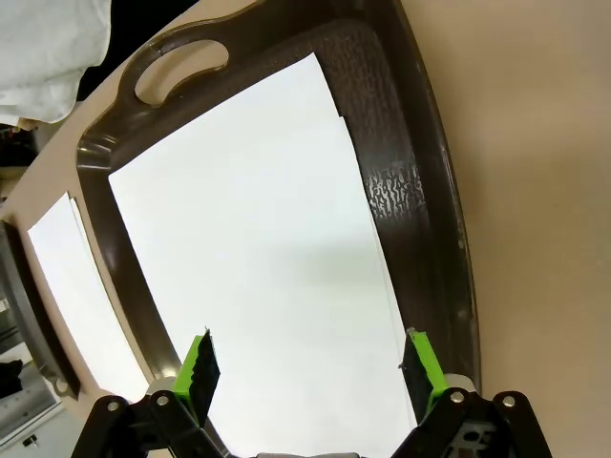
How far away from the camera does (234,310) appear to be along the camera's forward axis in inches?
9.40

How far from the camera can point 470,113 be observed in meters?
0.142

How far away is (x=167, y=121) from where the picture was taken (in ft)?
0.709

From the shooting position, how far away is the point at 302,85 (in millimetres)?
167

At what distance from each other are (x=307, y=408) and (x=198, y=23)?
0.875ft

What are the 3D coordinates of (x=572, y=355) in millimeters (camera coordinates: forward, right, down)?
(146, 151, 68)

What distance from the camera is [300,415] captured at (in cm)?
24.5

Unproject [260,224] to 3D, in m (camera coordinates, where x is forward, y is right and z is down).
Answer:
(0.206, -0.028, -0.007)

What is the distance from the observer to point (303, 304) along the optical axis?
0.209 meters

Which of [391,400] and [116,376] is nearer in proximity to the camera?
[391,400]

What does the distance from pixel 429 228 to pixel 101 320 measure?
0.402m

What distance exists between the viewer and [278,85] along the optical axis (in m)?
0.173

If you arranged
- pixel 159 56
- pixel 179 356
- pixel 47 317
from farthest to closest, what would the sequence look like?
pixel 47 317, pixel 179 356, pixel 159 56

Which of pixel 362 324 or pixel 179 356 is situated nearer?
pixel 362 324

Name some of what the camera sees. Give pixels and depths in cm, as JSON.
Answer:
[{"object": "sheets", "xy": [259, 248], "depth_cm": 21.1}, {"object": "cut-out handle", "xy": [181, 61], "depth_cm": 19.3}]

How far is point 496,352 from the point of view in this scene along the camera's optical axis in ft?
0.549

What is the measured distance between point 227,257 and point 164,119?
106 millimetres
